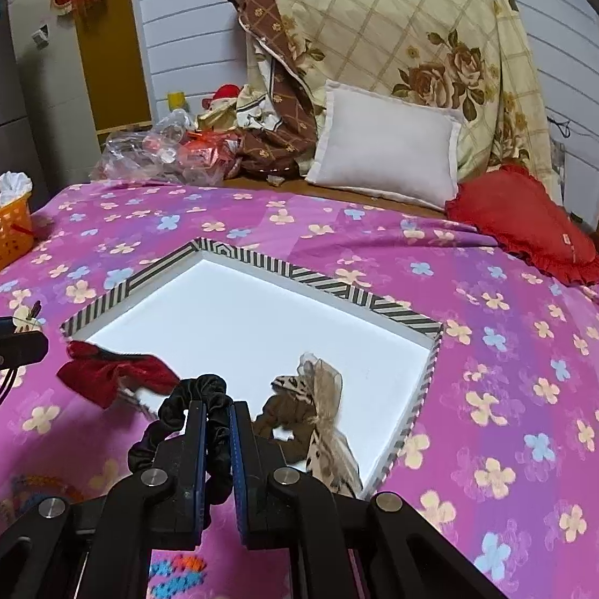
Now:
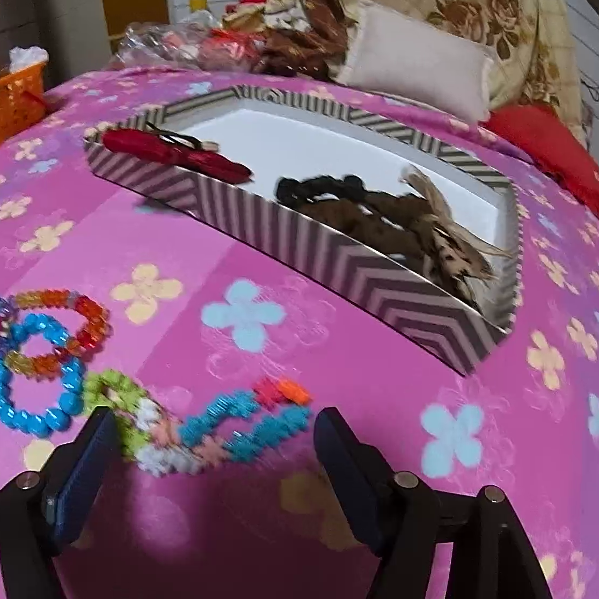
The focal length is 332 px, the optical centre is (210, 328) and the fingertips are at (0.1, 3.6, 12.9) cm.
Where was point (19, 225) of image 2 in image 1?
[19, 399]
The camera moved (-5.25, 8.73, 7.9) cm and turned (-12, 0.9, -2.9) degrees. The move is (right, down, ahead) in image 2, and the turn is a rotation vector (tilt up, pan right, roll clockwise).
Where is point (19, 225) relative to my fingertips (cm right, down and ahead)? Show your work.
Match in image 1: (19, 399)
Lens distortion: too large to triangulate
Depth by eye: about 23.5 cm
Right of the camera: about -16.0 cm
Down from the camera: about -8.7 cm
From the fingertips = (right, down, depth) - fingertips = (-16.0, -8.7, 23.5) - (0.1, 3.6, 12.9) = (-16.1, -12.3, 10.6) cm
Would the fingertips close on that exact spot? no
